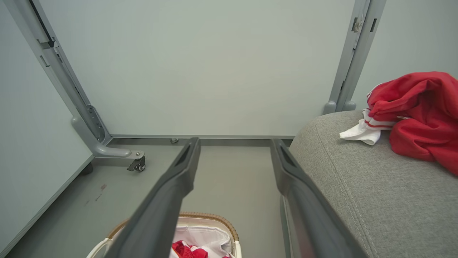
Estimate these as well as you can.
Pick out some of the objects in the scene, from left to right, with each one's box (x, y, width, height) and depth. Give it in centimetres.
- white partition board: [40, 0, 314, 135]; 61.5 cm
- laundry basket: [87, 212, 155, 46]; 41.7 cm
- gray fabric sofa: [290, 111, 168, 147]; 19.7 cm

